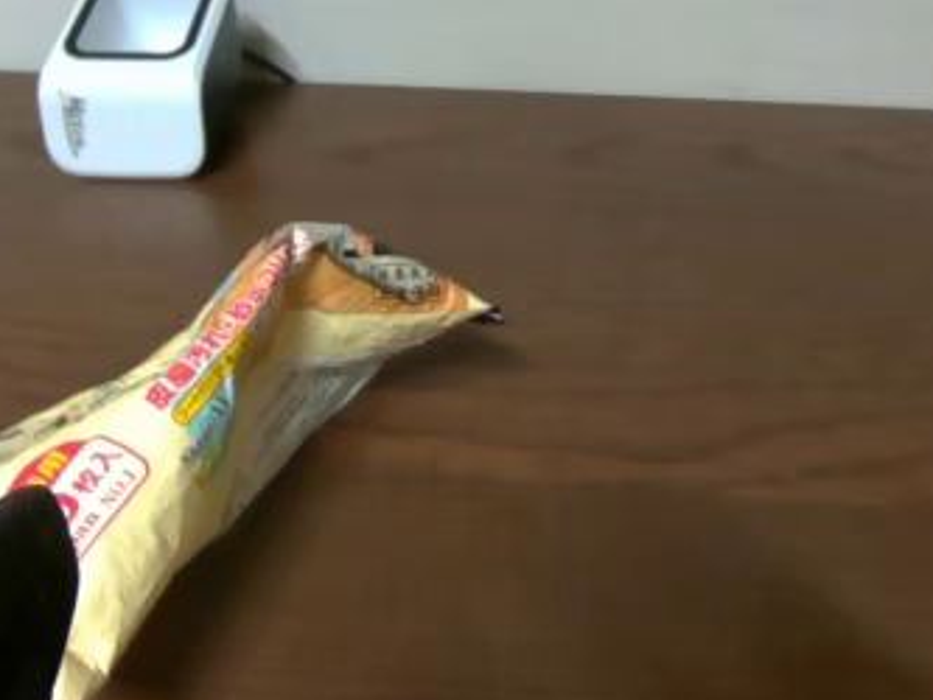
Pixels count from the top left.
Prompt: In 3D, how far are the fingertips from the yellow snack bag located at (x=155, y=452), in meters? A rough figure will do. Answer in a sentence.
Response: Measured at the fingertips, my distance to the yellow snack bag located at (x=155, y=452) is 0.17 meters.

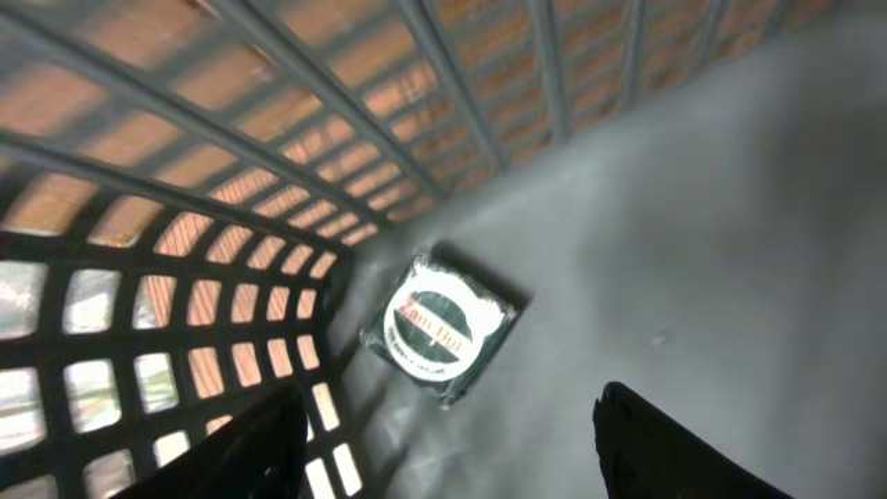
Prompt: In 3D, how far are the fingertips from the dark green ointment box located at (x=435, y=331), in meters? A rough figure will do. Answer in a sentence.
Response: Measured at the fingertips, my distance to the dark green ointment box located at (x=435, y=331) is 0.15 meters.

